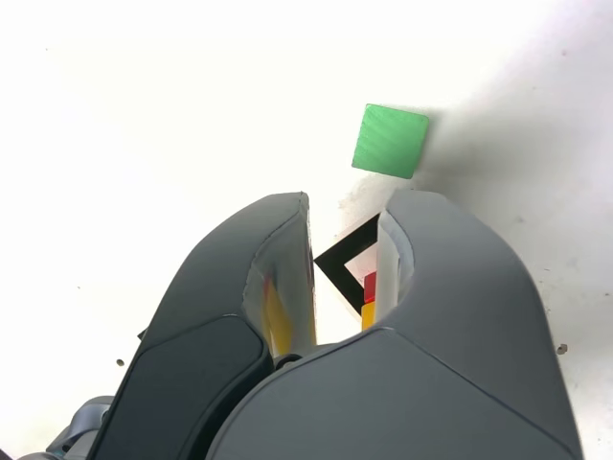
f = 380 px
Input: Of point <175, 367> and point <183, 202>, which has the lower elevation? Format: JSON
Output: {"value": "point <183, 202>"}
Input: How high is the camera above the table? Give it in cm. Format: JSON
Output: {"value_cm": 28.1}
